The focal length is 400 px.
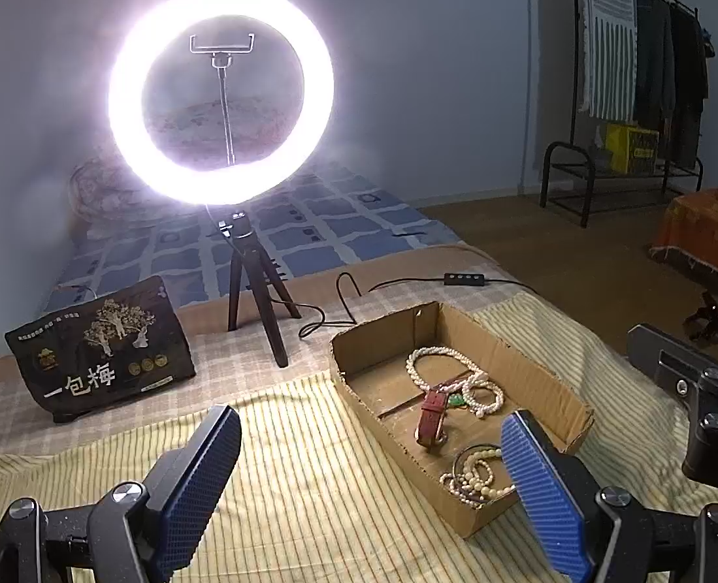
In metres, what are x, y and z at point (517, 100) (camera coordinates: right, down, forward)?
(0.867, -1.064, 1.925)

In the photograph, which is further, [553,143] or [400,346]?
[553,143]

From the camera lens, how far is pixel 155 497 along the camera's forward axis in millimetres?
78

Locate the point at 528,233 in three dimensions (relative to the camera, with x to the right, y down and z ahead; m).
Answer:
(0.769, -0.269, 1.708)

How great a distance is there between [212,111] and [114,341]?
0.986ft

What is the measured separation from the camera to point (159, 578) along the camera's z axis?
62 millimetres

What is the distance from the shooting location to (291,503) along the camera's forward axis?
337mm

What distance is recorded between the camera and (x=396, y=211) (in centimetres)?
107.1

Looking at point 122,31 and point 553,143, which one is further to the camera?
point 553,143

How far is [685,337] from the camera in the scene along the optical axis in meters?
0.978

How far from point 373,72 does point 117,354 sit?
63.89 inches

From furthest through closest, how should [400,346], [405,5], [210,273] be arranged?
[405,5] > [210,273] > [400,346]

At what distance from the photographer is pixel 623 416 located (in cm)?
38.8

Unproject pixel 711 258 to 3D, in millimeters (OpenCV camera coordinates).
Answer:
(1422, -153, 1159)

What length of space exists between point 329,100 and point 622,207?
2.242 metres

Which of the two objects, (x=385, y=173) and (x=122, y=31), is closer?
(x=122, y=31)

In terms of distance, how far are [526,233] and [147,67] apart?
1691 mm

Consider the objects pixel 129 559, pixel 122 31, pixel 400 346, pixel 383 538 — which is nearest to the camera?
pixel 129 559

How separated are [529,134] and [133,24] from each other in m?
2.052

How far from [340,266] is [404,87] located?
1303 mm

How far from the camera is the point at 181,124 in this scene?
396 millimetres

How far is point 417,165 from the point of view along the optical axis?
1922mm

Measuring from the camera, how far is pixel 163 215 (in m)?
1.125
